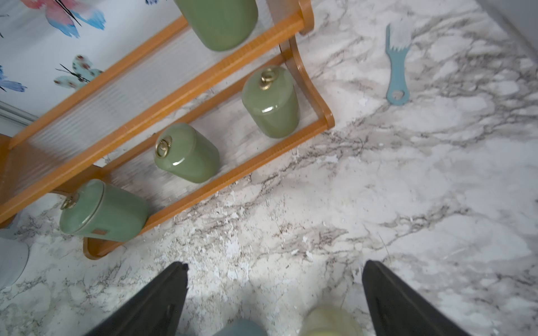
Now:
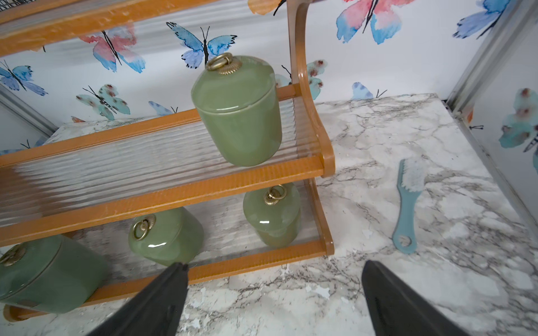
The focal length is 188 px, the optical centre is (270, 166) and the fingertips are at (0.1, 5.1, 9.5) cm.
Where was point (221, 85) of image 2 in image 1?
out of view
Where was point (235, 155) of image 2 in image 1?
[219, 41]
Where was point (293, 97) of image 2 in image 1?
out of view
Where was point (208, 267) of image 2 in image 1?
[230, 172]
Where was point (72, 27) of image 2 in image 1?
out of view
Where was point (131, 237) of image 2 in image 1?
[156, 156]
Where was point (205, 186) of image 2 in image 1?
[202, 77]
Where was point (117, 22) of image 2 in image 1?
out of view
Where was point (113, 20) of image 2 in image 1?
out of view
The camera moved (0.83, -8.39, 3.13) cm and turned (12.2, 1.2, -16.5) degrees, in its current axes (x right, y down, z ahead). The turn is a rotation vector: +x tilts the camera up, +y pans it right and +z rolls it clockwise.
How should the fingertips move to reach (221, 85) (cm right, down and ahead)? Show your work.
Match in image 1: out of view, so can't triangulate
Estimated depth ≈ 14.7 cm
Right of the camera ≈ -3.8 cm
Down from the camera ≈ -5.9 cm
Offset = (right, down, depth) − fingertips = (-3.8, -5.9, 14.7) − (0.1, 5.1, 9.5) = (-3.9, -11.0, 5.2) cm
Between the fingers? no
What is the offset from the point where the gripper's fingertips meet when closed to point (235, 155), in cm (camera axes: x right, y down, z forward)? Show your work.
Match in image 1: (219, 41)
Lens distortion: small
Without the rotation = (219, 41) rotated by (-12.2, -1.2, 16.5) degrees = (249, 83)
Disparity in y = 83 − 155 = -72 px
Pixels from centre = 83 − 166 = -83 px
Depth = (focal length × move down − pixels from centre × move ahead) / disparity = (188 × (-8.39) − (-83) × 3.13) / (-72) = (-1577.32 − (-259.79)) / (-72) = -1317.53 / (-72) = 18.3 cm
Right of the camera = (x − centre x) × depth / focal length = (235 − 270) × 18.3 / 188 = -3.4 cm
Down from the camera = (y − centre y) × depth / focal length = (155 − 166) × 18.3 / 188 = -1.1 cm
Offset = (right, down, depth) − fingertips = (-3.4, -1.1, 18.3) − (0.1, 5.1, 9.5) = (-3.5, -6.2, 8.8) cm
Between the fingers? no
